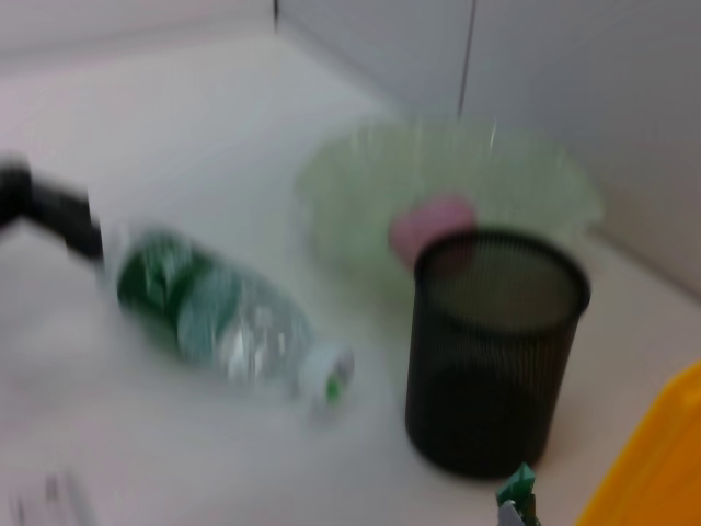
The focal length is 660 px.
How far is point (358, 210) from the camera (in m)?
0.533
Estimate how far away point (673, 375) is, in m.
0.414
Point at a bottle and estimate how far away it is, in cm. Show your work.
Pixel: (225, 317)
Edges: (202, 363), (248, 268)
Span in the image = √((248 − 202)² + (363 − 268)²) = 106 px
True span ≈ 6.3 cm
Distance = focal length × true span ÷ span in the image = 660 × 6.3 ÷ 106 = 39.2 cm
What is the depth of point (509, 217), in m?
0.532
